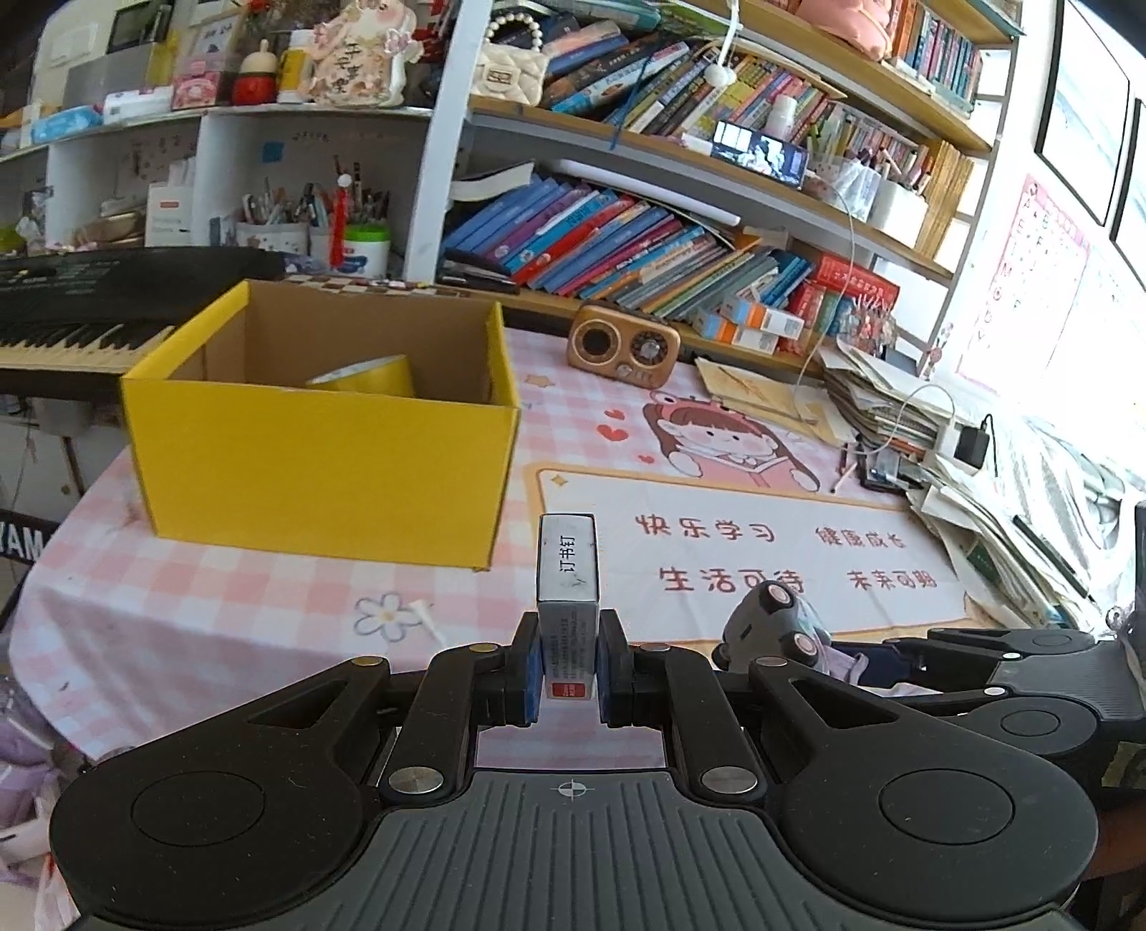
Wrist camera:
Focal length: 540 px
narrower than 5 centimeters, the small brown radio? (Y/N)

N

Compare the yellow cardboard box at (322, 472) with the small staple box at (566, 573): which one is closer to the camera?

the small staple box

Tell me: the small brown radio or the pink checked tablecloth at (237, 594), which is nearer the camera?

the pink checked tablecloth

